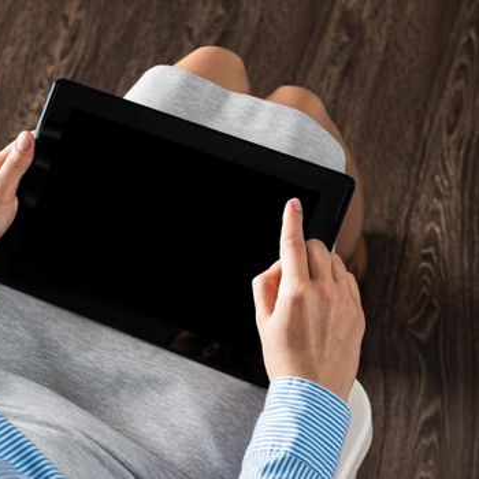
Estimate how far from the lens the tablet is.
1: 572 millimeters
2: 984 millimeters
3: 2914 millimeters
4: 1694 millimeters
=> 2: 984 millimeters
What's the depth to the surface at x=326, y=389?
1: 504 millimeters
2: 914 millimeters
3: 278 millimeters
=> 2: 914 millimeters
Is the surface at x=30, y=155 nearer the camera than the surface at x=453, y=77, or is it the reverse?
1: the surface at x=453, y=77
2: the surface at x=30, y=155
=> 2: the surface at x=30, y=155
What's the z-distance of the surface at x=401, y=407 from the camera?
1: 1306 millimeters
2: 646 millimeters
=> 1: 1306 millimeters
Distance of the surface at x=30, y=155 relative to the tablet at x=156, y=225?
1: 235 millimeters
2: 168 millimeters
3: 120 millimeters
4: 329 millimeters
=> 3: 120 millimeters
